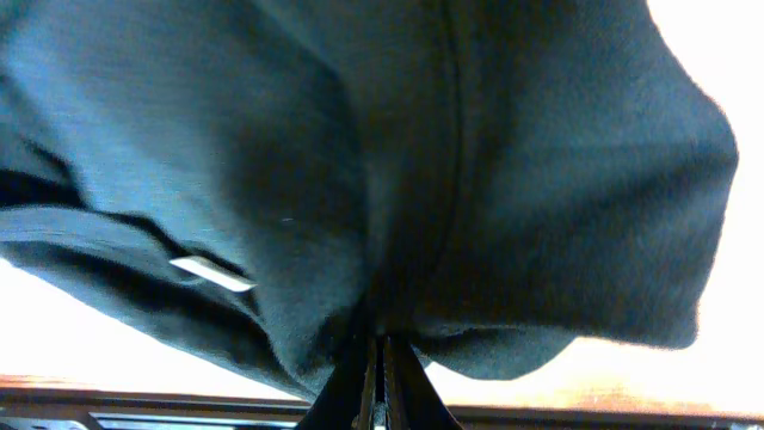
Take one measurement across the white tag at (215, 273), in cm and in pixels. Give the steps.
True span ≈ 3.6 cm
Edge pixels: (180, 258), (250, 288)
Apparent span = √((250 - 180)² + (288 - 258)²) = 76 px
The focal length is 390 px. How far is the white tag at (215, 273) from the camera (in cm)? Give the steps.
Distance = focal length · true span / apparent span = 390 · 3.6 / 76 = 18.5 cm
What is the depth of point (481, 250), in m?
0.165
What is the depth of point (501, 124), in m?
0.145
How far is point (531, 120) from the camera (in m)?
0.144
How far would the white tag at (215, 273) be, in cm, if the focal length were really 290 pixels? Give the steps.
Distance = focal length · true span / apparent span = 290 · 3.6 / 76 = 13.7 cm
